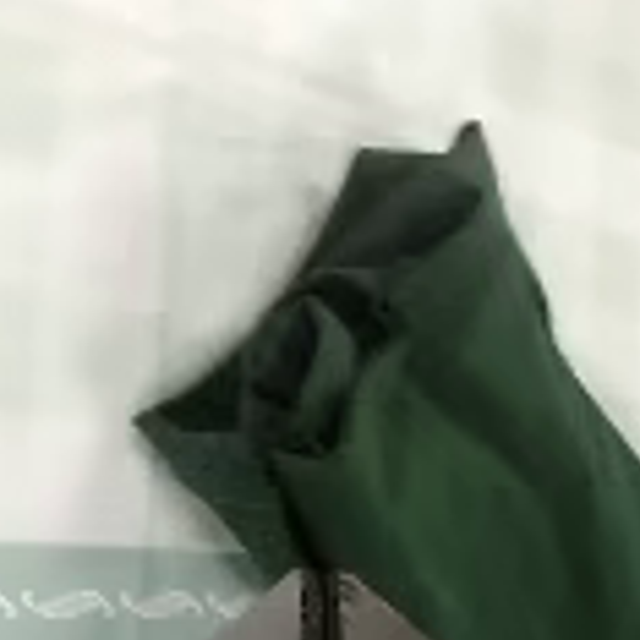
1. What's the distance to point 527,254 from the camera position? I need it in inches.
around 22.1 inches
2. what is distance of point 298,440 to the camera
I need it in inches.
around 16.7 inches
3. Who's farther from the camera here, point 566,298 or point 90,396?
point 566,298
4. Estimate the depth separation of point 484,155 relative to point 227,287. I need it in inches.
around 2.9 inches
